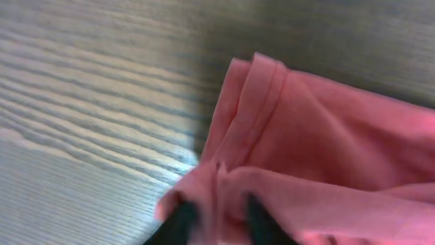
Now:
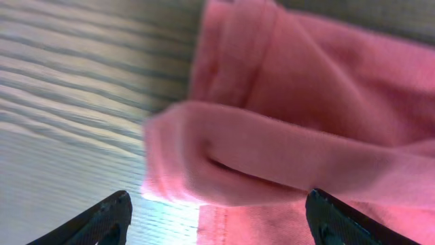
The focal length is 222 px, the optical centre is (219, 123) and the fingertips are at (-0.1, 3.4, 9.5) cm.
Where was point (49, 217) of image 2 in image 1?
[77, 232]
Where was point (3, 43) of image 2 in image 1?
[59, 83]
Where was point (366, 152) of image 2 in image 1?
[362, 197]
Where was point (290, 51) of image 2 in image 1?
[296, 106]
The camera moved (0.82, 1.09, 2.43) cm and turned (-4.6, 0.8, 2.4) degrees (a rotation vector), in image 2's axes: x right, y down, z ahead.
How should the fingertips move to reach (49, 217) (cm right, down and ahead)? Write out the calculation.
In image 1: (77, 232)
Lens distortion: small
With the camera's turn undone = (77, 232) rotated by (4.6, -0.8, -2.4) degrees = (82, 217)
Disparity in x = 82 − 49 = 33 px
Pixels from centre = 82 − 219 = -137 px
Depth = (focal length × move right − pixels from centre × move ahead) / disparity = (222 × 0.82 − (-137) × 2.43) / 33 = (182.04 − (-332.91)) / 33 = 514.95 / 33 = 15.6 cm
Right of the camera ≈ -12.1 cm
Down from the camera ≈ 6.7 cm
From the fingertips = (right, down, depth) − fingertips = (-12.1, 6.7, 15.6) − (-0.1, 3.4, 9.5) = (-12.0, 3.3, 6.1) cm
If I closed now, would that point be between the fingertips? no
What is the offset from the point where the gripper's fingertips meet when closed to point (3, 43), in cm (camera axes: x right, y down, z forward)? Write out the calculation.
In image 1: (59, 83)
Lens distortion: small
With the camera's turn undone = (59, 83) rotated by (4.6, -0.8, -2.4) degrees = (50, 71)
Disparity in x = 50 − 3 = 47 px
Pixels from centre = 50 − 219 = -169 px
Depth = (focal length × move right − pixels from centre × move ahead) / disparity = (222 × 0.82 − (-169) × 2.43) / 47 = (182.04 − (-410.67)) / 47 = 592.71 / 47 = 12.6 cm
Right of the camera ≈ -12.4 cm
Down from the camera ≈ -4.6 cm
From the fingertips = (right, down, depth) − fingertips = (-12.4, -4.6, 12.6) − (-0.1, 3.4, 9.5) = (-12.3, -8.0, 3.1) cm
If I closed now, would that point be between the fingertips? no
